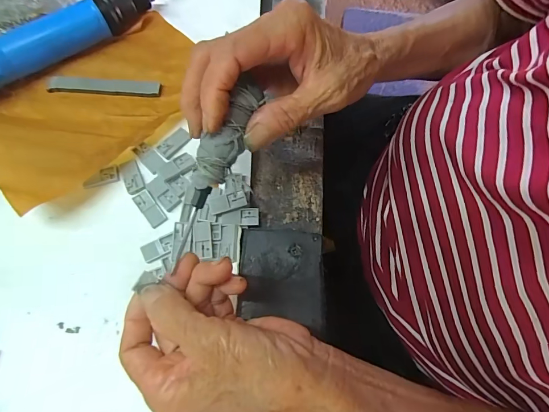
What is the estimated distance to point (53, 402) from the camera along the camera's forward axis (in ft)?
0.72

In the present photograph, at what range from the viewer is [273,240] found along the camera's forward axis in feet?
0.83

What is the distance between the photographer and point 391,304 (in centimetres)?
29.0

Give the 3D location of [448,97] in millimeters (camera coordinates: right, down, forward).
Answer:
(129, -81, 261)

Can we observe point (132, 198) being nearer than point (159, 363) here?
No

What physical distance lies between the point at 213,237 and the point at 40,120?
181 millimetres

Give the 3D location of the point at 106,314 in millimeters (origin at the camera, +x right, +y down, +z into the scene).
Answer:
(-114, 74, 240)

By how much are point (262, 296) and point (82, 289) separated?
0.12m

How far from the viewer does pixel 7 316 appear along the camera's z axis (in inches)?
9.39

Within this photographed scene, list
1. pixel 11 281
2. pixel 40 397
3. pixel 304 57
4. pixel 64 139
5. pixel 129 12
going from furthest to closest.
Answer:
pixel 129 12 → pixel 64 139 → pixel 11 281 → pixel 40 397 → pixel 304 57

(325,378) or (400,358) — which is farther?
(400,358)

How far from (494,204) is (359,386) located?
131 mm

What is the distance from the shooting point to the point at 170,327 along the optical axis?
16.9cm

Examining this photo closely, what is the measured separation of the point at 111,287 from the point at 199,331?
0.370ft

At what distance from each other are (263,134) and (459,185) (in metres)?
0.13

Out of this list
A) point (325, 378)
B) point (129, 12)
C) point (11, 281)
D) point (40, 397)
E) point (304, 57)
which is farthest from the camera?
point (129, 12)

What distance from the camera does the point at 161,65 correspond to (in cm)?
31.6

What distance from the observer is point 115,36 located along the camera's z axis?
1.068 ft

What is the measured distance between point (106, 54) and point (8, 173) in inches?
5.57

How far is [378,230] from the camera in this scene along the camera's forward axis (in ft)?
1.01

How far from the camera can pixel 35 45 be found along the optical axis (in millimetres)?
296

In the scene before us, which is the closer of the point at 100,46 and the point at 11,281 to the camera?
the point at 11,281

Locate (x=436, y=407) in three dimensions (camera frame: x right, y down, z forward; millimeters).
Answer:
(87, 108, 189)
